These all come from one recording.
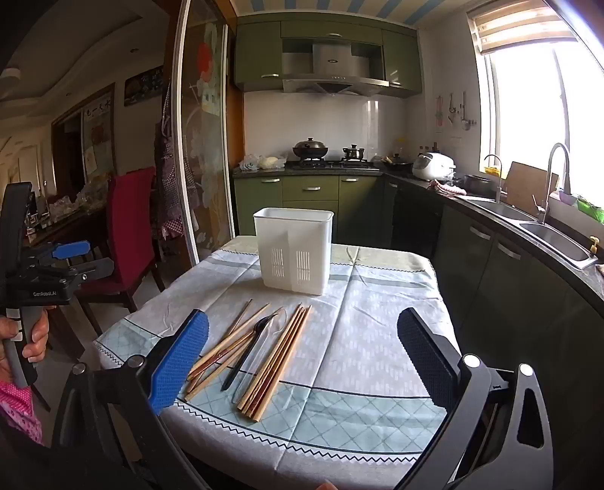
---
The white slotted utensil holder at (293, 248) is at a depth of 424 millimetres.
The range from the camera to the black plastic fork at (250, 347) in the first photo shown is 332 millimetres.
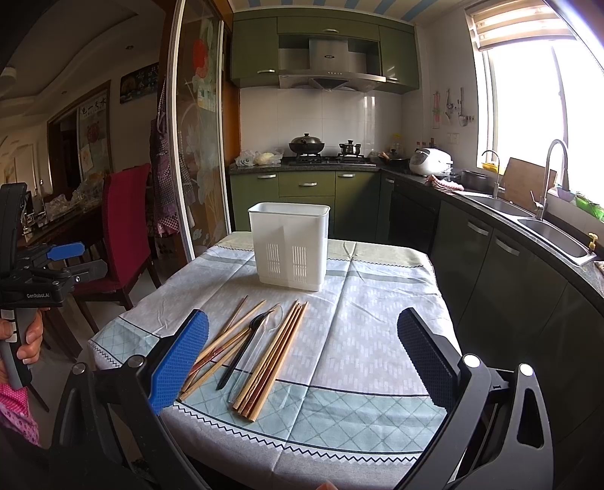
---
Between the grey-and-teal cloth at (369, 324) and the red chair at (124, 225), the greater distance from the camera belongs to the red chair.
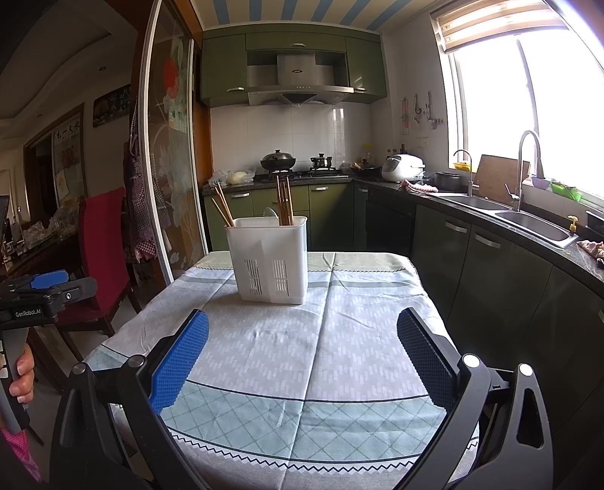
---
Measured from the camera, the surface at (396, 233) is 1339 millimetres away.
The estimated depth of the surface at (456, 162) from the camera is 1337 millimetres.
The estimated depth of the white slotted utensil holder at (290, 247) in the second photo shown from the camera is 419 millimetres.
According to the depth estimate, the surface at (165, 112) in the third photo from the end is 1033 millimetres from the camera.
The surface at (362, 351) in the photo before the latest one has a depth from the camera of 311 millimetres.
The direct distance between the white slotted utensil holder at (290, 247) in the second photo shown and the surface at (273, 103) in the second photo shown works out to 2171 millimetres.
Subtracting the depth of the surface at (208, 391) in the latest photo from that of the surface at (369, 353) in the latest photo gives 55 millimetres.
